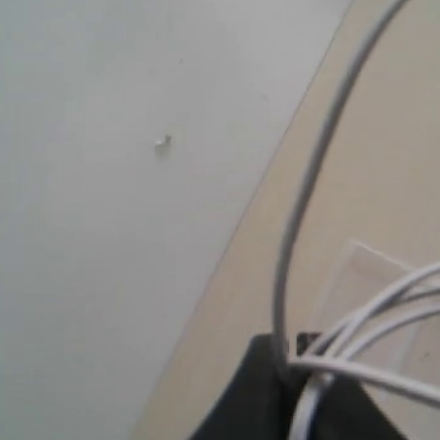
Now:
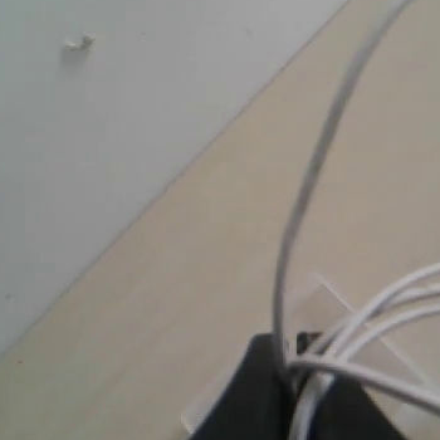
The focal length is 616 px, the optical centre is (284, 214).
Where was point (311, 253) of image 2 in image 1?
[356, 229]
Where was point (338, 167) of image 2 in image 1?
[358, 170]
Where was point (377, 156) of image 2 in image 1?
[380, 155]
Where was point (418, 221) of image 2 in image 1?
[414, 187]
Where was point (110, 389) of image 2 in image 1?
hidden
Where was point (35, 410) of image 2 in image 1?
[214, 387]
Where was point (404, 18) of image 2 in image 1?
[373, 59]
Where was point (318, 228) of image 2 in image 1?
[356, 212]
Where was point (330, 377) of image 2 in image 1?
on the gripper
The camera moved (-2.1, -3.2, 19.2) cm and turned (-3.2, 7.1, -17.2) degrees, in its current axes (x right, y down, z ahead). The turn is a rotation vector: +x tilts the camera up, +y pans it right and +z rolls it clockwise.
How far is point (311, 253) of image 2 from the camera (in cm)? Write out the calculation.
Same point in image 1: (356, 229)
Lens distortion: small
Corrected for the turn = (356, 229) rotated by (3.2, -7.1, 17.2) degrees = (278, 204)
Disparity in y = 204 - 253 = -49 px
Pixels from centre = 204 - 214 = -10 px
Depth = (focal length * move down - pixels from centre * move ahead) / disparity = (616 * (-3.2) - (-10) * 19.2) / (-49) = (-1971.2 - (-192)) / (-49) = -1779.2 / (-49) = 36.3 cm
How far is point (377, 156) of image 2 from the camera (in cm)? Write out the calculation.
Same point in image 1: (380, 155)
Lens distortion: small
Corrected for the turn = (380, 155) rotated by (3.2, -7.1, 17.2) degrees = (322, 141)
Disparity in x = 322 - 377 = -55 px
Pixels from centre = 322 - 284 = 38 px
Depth = (focal length * move right - pixels from centre * move ahead) / disparity = (616 * (-2.1) - 38 * 19.2) / (-55) = (-1293.6 - 729.6) / (-55) = -2023.2 / (-55) = 36.8 cm
